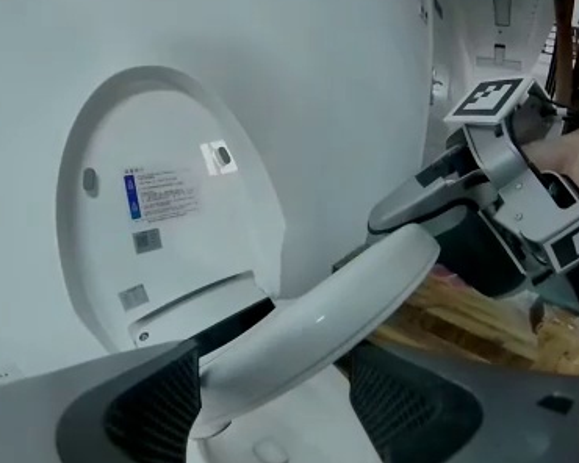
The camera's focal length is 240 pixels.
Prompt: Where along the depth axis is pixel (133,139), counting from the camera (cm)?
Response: 36

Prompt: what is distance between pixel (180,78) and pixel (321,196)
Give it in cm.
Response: 67

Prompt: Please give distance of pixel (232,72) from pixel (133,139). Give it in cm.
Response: 31

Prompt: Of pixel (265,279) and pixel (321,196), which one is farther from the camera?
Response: pixel (321,196)

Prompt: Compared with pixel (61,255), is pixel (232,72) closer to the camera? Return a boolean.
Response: False

